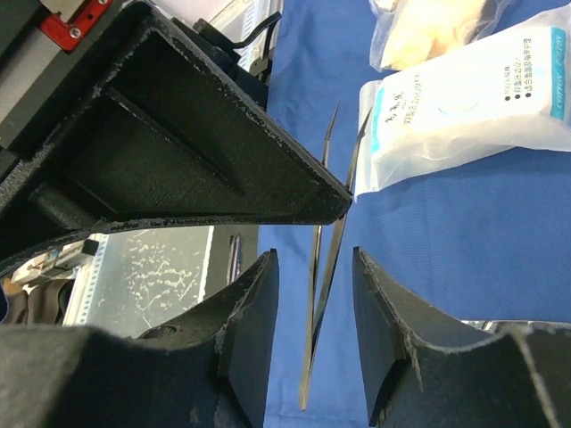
<question>Tell me which of the spot at (394, 111) and the spot at (301, 88) is more distant from the lens.</question>
<answer>the spot at (301, 88)</answer>
<question>Range to the spot at (475, 225)?</question>
<answer>243 millimeters</answer>
<question>What's the 3D distance the spot at (480, 220) to the spot at (394, 111)?</question>
<answer>95 millimeters</answer>
<question>How far from the camera would you say the spot at (345, 136) is?</question>
<answer>360 millimeters</answer>
<question>How much farther away does the spot at (480, 220) sit than the spot at (314, 161)?</question>
<answer>114 millimeters</answer>
<question>What's the depth of the spot at (135, 245) in this frame?</question>
<answer>630 millimeters</answer>
